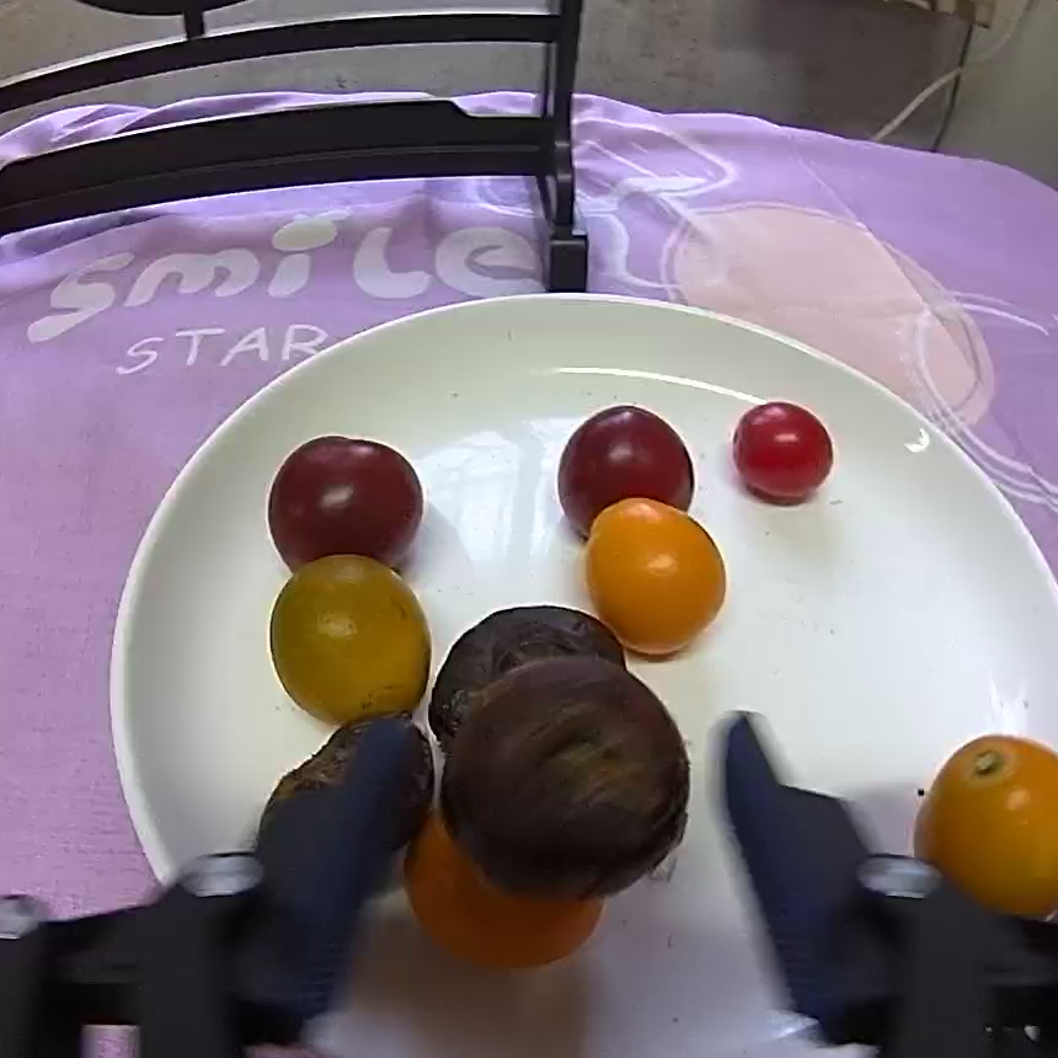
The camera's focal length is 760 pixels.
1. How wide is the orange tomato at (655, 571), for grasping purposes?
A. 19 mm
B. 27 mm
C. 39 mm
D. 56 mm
C
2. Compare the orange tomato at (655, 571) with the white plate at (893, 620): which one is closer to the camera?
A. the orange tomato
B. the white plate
A
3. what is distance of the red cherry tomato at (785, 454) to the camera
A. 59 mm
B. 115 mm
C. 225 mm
C
